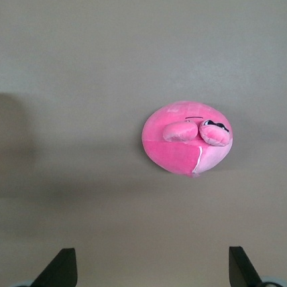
**Estimate the straight-line distance from the gripper tips to the plush blob seen at 178,146.**
33.0 centimetres

